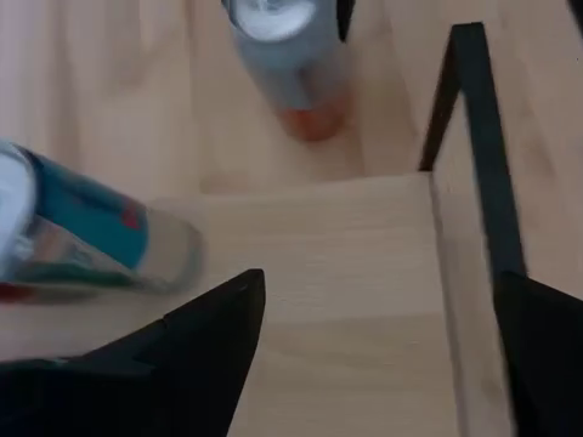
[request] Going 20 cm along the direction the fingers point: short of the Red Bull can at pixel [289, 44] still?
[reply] nope
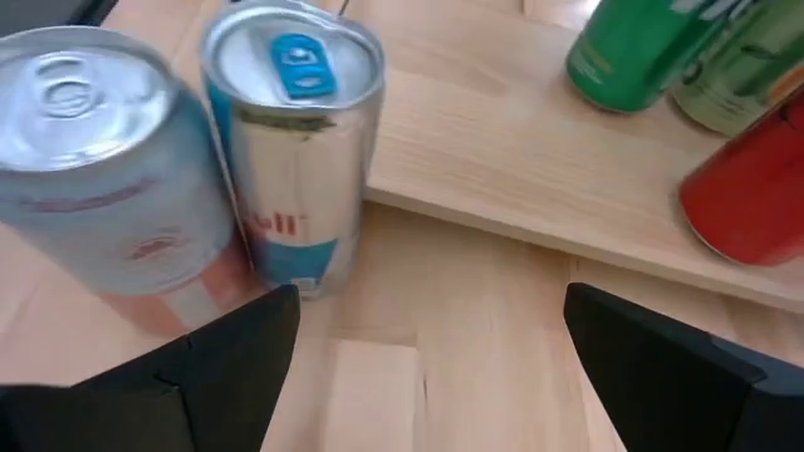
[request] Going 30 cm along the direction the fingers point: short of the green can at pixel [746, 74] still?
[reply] nope
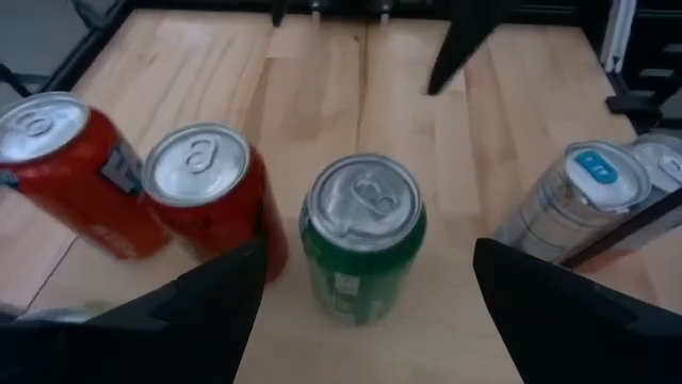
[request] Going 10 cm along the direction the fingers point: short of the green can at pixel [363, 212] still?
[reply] nope
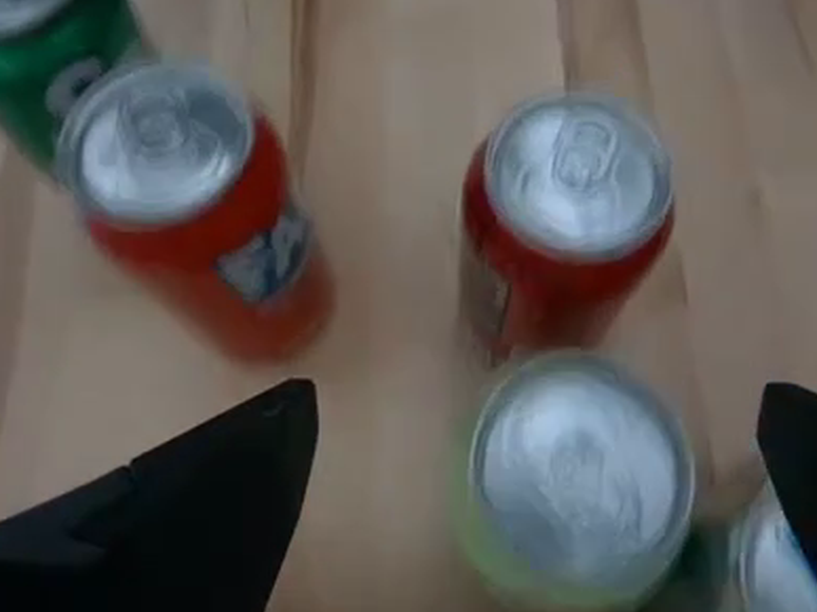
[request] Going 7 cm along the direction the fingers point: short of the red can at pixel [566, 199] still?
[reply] yep
